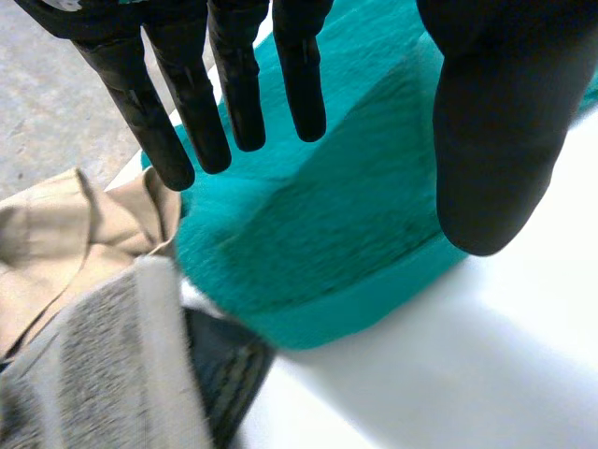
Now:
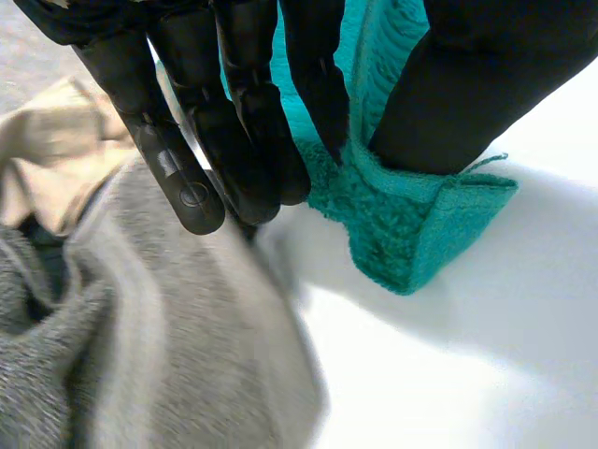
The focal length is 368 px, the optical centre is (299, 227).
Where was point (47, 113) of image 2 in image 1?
[36, 210]
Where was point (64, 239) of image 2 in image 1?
[10, 366]
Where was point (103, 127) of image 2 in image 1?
[95, 229]
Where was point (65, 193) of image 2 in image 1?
[30, 306]
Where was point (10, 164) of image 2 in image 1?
out of view
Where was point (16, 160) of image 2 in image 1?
out of view
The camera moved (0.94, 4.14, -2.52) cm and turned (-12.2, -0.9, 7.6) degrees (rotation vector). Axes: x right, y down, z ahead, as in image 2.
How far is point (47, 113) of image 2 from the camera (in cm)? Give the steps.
In image 1: (36, 210)
Lens distortion: small
With the camera's turn undone = (36, 210) rotated by (12.2, 0.9, -7.6) degrees = (34, 166)
Parallax in y = 166 - 113 = 53 px
Pixels from centre = 166 - 227 = -61 px
Depth = (focal length * move down - pixels from centre * move ahead) / parallax = (368 * 4.14 - (-61) * (-2.52)) / 53 = (1523.52 - 153.72) / 53 = 1369.8 / 53 = 25.8 cm
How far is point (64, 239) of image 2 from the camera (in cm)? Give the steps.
In image 1: (10, 366)
Lens distortion: small
With the camera's turn undone = (10, 366) rotated by (12.2, 0.9, -7.6) degrees = (51, 314)
Parallax in y = 314 - 239 = 75 px
Pixels from centre = 314 - 227 = 87 px
Depth = (focal length * move down - pixels from centre * move ahead) / parallax = (368 * 4.14 - 87 * (-2.52)) / 75 = (1523.52 - (-219.24)) / 75 = 1742.76 / 75 = 23.2 cm
